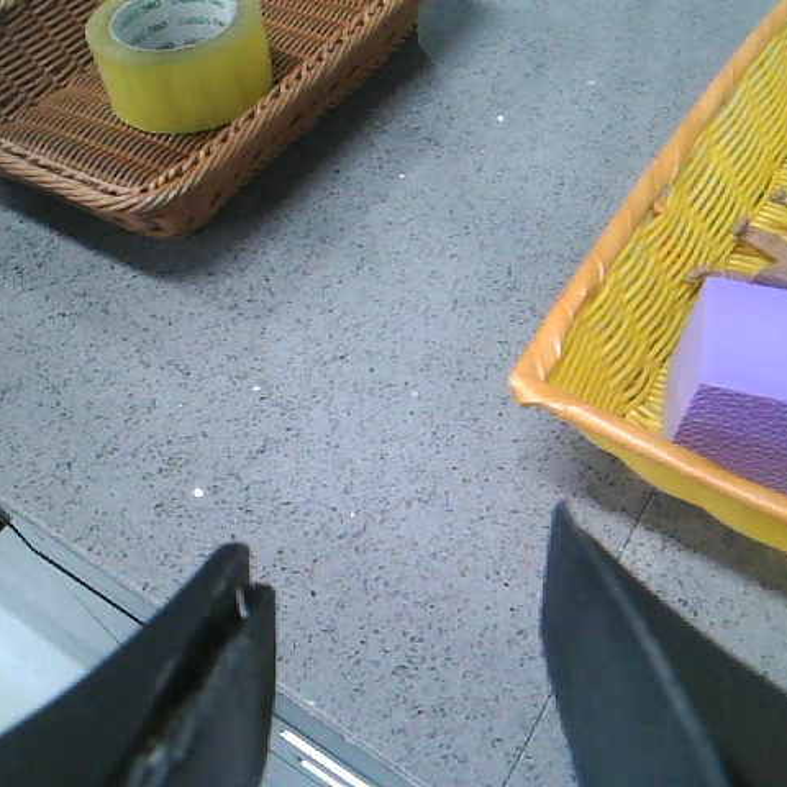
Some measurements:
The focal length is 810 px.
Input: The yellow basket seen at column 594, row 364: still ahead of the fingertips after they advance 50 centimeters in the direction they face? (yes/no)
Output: no
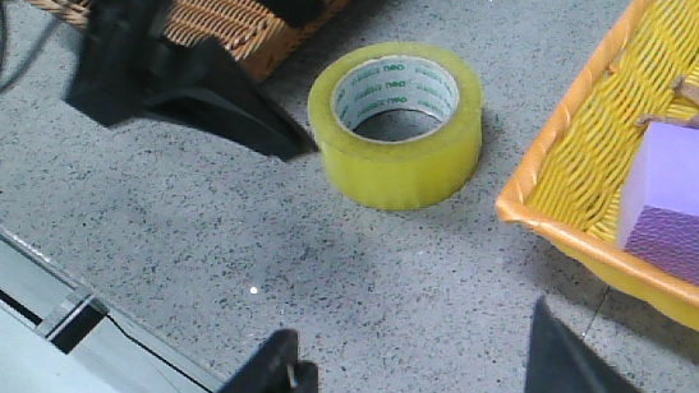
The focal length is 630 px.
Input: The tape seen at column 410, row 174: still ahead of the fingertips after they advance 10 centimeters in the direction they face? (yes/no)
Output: yes
